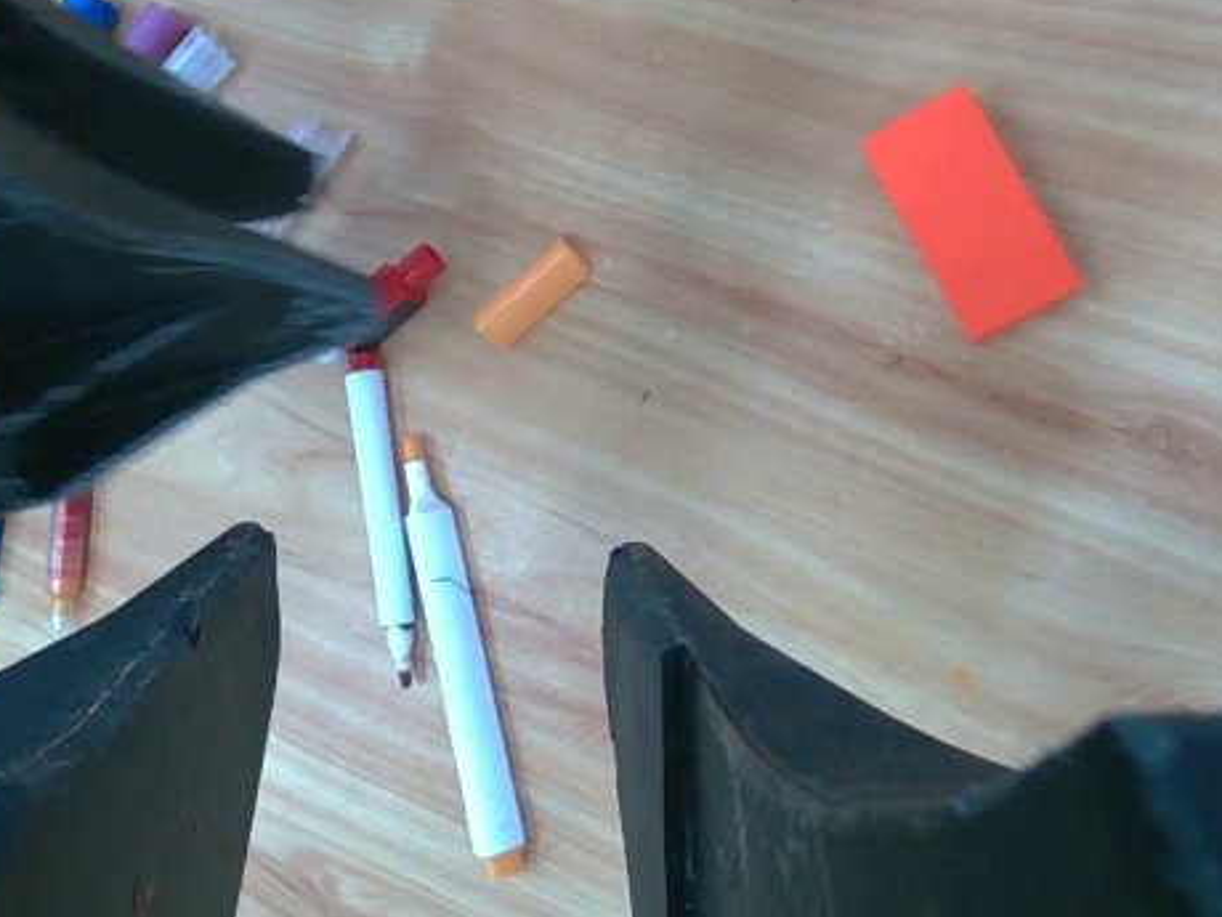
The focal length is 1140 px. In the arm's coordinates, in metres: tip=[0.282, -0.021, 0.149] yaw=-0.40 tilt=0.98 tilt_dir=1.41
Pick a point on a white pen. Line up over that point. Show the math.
White pen: pixel (434, 546)
Going straight down, the gripper lands at: (658, 523)
Error right in the picture ≈ -0.056 m
Error up in the picture ≈ -0.006 m
Picture right, in the arm's axes = (cos(yaw), sin(yaw)) = (cos(-0.40), sin(-0.40)) = (0.921, -0.389)
Picture up, in the arm's axes = (-sin(yaw), cos(yaw)) = (0.389, 0.921)
Move = error right × picture right + error up × picture up = -0.056 × (0.921, -0.389) + (-0.006) × (0.389, 0.921) = (-0.054, 0.016) m
Target = tip + move = (0.282, -0.021) + (-0.054, 0.016) = (0.228, -0.005) m
Length of the move = √((-0.054)² + 0.016²) = 0.056 m
Already lined up (within 0.02 m)? 0.056 ≥ 0.02, so no
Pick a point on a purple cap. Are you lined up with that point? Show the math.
Purple cap: pixel (160, 17)
Going straight down, the gripper lands at: (658, 523)
Error right in the picture ≈ -0.139 m
Error up in the picture ≈ 0.144 m
Picture right, in the arm's axes = (cos(yaw), sin(yaw)) = (cos(-0.40), sin(-0.40)) = (0.921, -0.389)
Picture up, in the arm's axes = (-sin(yaw), cos(yaw)) = (0.389, 0.921)
Move = error right × picture right + error up × picture up = -0.139 × (0.921, -0.389) + 0.144 × (0.389, 0.921) = (-0.072, 0.187) m
Target = tip + move = (0.282, -0.021) + (-0.072, 0.187) = (0.210, 0.166) m
Length of the move = √((-0.072)² + 0.187²) = 0.200 m
Lined up (within 0.02 m)? 0.200 ≥ 0.02, so no
